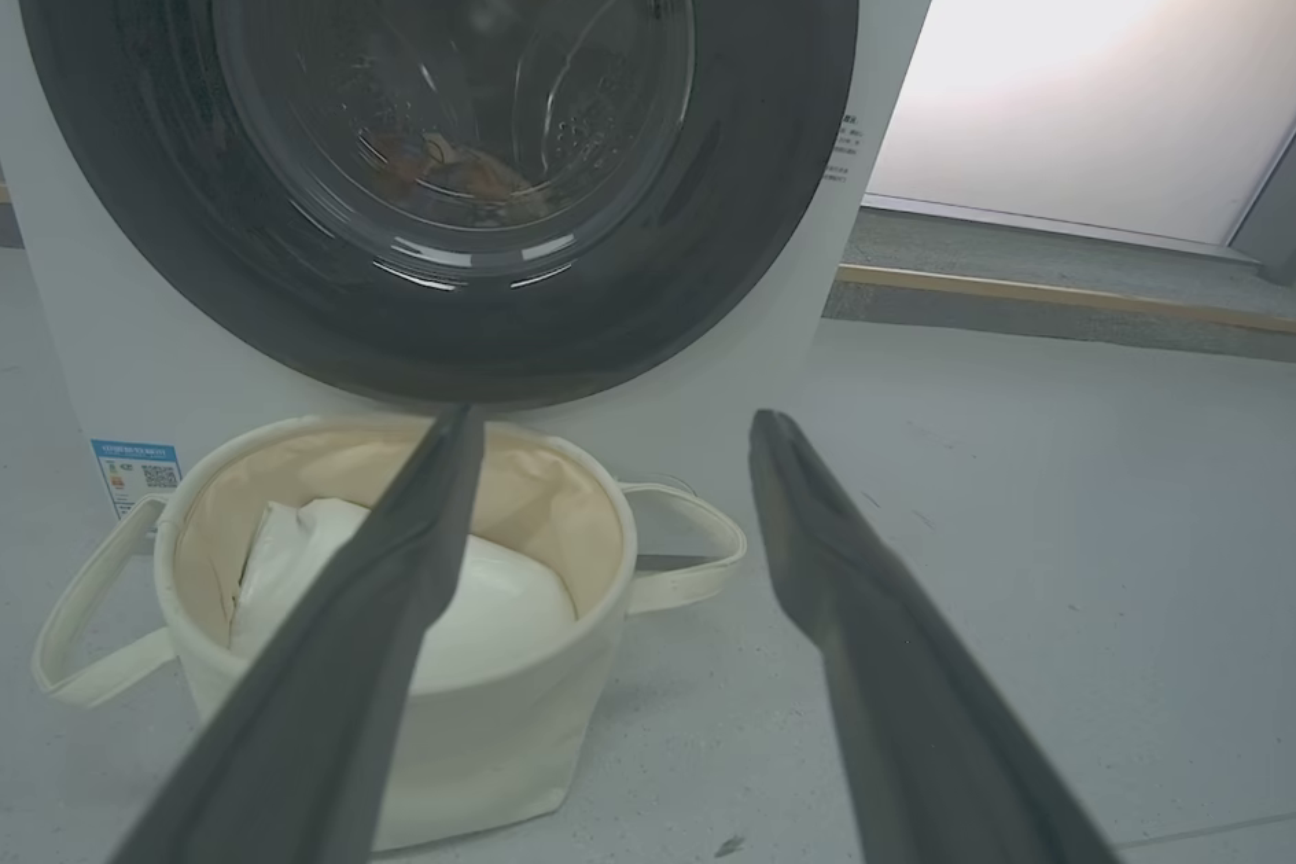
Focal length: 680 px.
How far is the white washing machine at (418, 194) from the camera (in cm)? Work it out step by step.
True size ≈ 59.1 cm
Edge pixels: (11, 194), (860, 194)
Apparent size = 860 − 11 = 849 px
Depth = focal length × true size / apparent size = 680 × 59.1 / 849 = 47.3 cm
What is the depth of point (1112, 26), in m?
1.432
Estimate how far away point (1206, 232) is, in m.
1.776
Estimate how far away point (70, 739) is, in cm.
50.5
